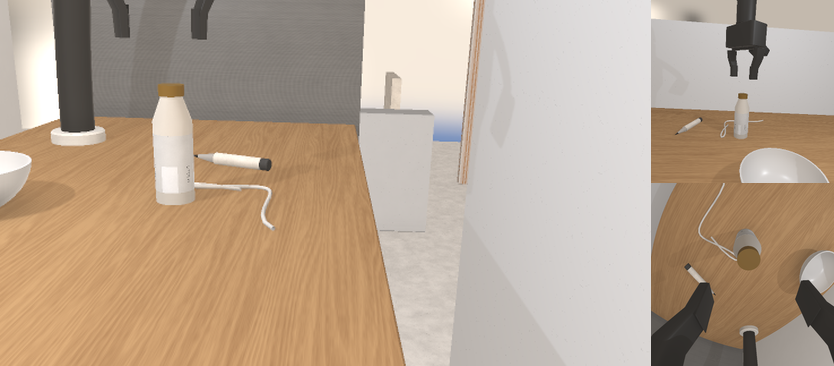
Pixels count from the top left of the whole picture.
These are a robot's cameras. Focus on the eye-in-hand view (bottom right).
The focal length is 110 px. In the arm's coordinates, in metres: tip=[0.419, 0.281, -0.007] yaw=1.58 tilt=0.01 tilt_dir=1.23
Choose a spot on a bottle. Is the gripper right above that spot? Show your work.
Bottle: at (747, 252)
Spot straight below the gripper: (752, 266)
Offset right in the image ≈ -0.006 m
Offset up in the image ≈ 0.018 m
Image right, in the arm's axes = (cos(yaw), sin(yaw)) = (cos(1.58), sin(1.58)) = (-0.009, 1.000)
Image up, in the arm's axes = (-sin(yaw), cos(yaw)) = (-1.000, -0.009)
Move = offset right × image right + offset up × image up = -0.006 × (-0.009, 1.000) + 0.018 × (-1.000, -0.009) = (-0.018, -0.006) m
Goal = tip + move = (0.419, 0.281) + (-0.018, -0.006) = (0.401, 0.275) m
Length of the move = √((-0.018)² + (-0.006)²) = 0.019 m
Lined up (within 0.02 m)? 0.019 < 0.02, so yes
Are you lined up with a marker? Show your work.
Marker: at (695, 275)
Spot straight below the gripper: (752, 266)
Offset right in the image ≈ -0.151 m
Offset up in the image ≈ -0.086 m
Image right, in the arm's axes = (cos(yaw), sin(yaw)) = (cos(1.58), sin(1.58)) = (-0.009, 1.000)
Image up, in the arm's axes = (-sin(yaw), cos(yaw)) = (-1.000, -0.009)
Move = offset right × image right + offset up × image up = -0.151 × (-0.009, 1.000) + (-0.086) × (-1.000, -0.009) = (0.087, -0.150) m
Goal = tip + move = (0.419, 0.281) + (0.087, -0.150) = (0.506, 0.131) m
Length of the move = √(0.087² + (-0.150)²) = 0.173 m
Lined up (within 0.02 m)? 0.173 ≥ 0.02, so no
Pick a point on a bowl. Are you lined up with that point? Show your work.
Bowl: at (820, 269)
Spot straight below the gripper: (752, 266)
Offset right in the image ≈ 0.249 m
Offset up in the image ≈ -0.084 m
Image right, in the arm's axes = (cos(yaw), sin(yaw)) = (cos(1.58), sin(1.58)) = (-0.009, 1.000)
Image up, in the arm's axes = (-sin(yaw), cos(yaw)) = (-1.000, -0.009)
Move = offset right × image right + offset up × image up = 0.249 × (-0.009, 1.000) + (-0.084) × (-1.000, -0.009) = (0.082, 0.250) m
Goal = tip + move = (0.419, 0.281) + (0.082, 0.250) = (0.501, 0.531) m
Length of the move = √(0.082² + 0.250²) = 0.263 m
Lined up (within 0.02 m)? 0.263 ≥ 0.02, so no
